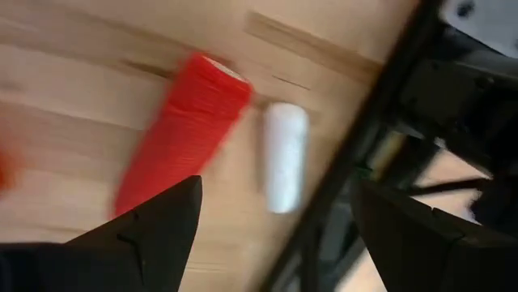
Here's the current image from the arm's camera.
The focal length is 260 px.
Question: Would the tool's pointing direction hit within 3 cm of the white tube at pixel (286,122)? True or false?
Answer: true

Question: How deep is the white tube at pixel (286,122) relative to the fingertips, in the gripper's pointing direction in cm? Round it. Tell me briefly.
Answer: Roughly 9 cm ahead of the tips.

